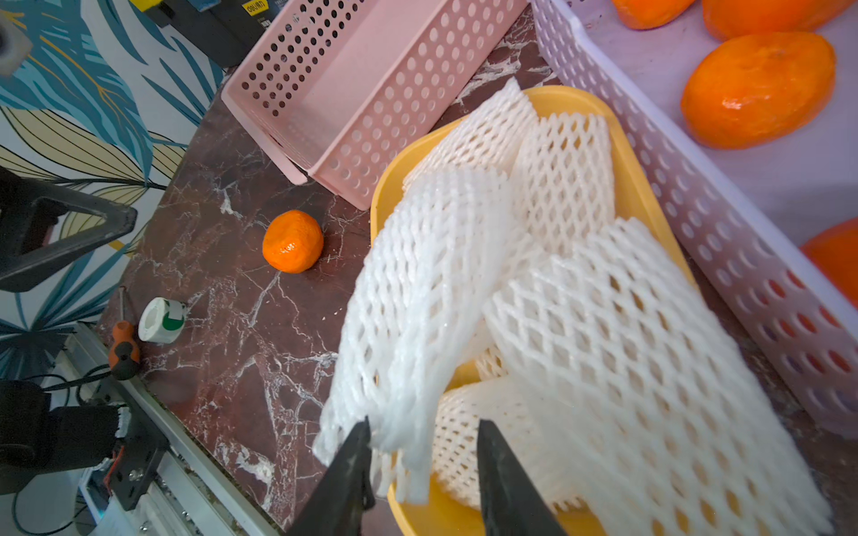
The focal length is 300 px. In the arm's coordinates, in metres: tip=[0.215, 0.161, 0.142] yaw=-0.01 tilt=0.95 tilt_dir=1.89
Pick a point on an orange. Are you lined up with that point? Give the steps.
Orange: at (761, 86)
Spot straight below the gripper: (429, 434)
Offset right in the image ≈ 0.164 m
Offset up in the image ≈ 0.156 m
Image right, in the arm's axes = (cos(yaw), sin(yaw)) = (cos(-0.01), sin(-0.01)) = (1.000, -0.010)
Image up, in the arm's axes = (-sin(yaw), cos(yaw)) = (0.010, 1.000)
Move = offset right × image right + offset up × image up = 0.164 × (1.000, -0.010) + 0.156 × (0.010, 1.000) = (0.166, 0.154) m
Goal = tip + move = (0.215, 0.161) + (0.166, 0.154) = (0.381, 0.315) m
Distance to move = √(0.166² + 0.154²) = 0.226 m
Lined up (within 0.02 m)? 0.226 ≥ 0.02, so no
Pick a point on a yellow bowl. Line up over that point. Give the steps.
Yellow bowl: at (445, 518)
Spot straight below the gripper: (429, 434)
Offset right in the image ≈ -0.026 m (as if seen from straight overhead; perspective puts the point's pixel right of the landing spot)
Offset up in the image ≈ -0.043 m
Image right, in the arm's axes = (cos(yaw), sin(yaw)) = (cos(-0.01), sin(-0.01)) = (1.000, -0.010)
Image up, in the arm's axes = (-sin(yaw), cos(yaw)) = (0.010, 1.000)
Move = offset right × image right + offset up × image up = -0.026 × (1.000, -0.010) + (-0.043) × (0.010, 1.000) = (-0.026, -0.043) m
Goal = tip + move = (0.215, 0.161) + (-0.026, -0.043) = (0.189, 0.118) m
Distance to move = √((-0.026)² + (-0.043)²) = 0.050 m
Lined up before moving (within 0.02 m)? 0.050 ≥ 0.02, so no
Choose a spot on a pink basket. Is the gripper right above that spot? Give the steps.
Pink basket: at (353, 73)
Spot straight below the gripper: (429, 434)
Offset right in the image ≈ -0.156 m
Offset up in the image ≈ 0.392 m
Image right, in the arm's axes = (cos(yaw), sin(yaw)) = (cos(-0.01), sin(-0.01)) = (1.000, -0.010)
Image up, in the arm's axes = (-sin(yaw), cos(yaw)) = (0.010, 1.000)
Move = offset right × image right + offset up × image up = -0.156 × (1.000, -0.010) + 0.392 × (0.010, 1.000) = (-0.152, 0.394) m
Goal = tip + move = (0.215, 0.161) + (-0.152, 0.394) = (0.063, 0.555) m
Distance to move = √((-0.152)² + 0.394²) = 0.422 m
Lined up (within 0.02 m)? 0.422 ≥ 0.02, so no
